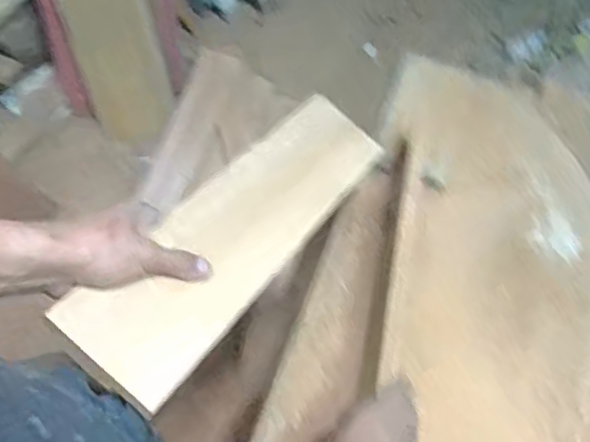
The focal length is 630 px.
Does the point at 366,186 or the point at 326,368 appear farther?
the point at 366,186

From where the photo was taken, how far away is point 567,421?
2.470 feet

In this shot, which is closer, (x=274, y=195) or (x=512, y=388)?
(x=274, y=195)

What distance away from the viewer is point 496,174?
35.01 inches

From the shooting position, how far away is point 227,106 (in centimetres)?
155.3

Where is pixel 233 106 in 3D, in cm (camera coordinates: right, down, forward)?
(-15.1, -28.4, 155.7)

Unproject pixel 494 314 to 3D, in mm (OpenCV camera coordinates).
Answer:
(263, 123, 815)

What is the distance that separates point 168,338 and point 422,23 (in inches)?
58.42

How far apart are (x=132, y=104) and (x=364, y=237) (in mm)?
1116

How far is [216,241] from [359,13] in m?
1.352

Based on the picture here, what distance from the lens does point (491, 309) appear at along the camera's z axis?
81.9 cm

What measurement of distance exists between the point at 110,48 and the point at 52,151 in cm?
31.2

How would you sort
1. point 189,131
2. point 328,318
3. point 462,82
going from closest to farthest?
point 328,318
point 462,82
point 189,131

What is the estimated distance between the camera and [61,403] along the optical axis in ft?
1.276

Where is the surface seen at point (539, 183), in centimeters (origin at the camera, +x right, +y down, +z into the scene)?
(34.9, -5.4, 88.1)

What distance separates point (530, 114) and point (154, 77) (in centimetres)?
112.4

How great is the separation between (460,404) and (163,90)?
1.269m

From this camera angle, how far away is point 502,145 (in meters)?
0.897

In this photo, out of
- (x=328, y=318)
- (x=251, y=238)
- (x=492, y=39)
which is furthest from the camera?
(x=492, y=39)

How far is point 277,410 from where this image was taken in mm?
790

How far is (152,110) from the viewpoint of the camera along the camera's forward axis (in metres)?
1.763

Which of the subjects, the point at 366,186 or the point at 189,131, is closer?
the point at 366,186

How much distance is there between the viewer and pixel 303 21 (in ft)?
5.718
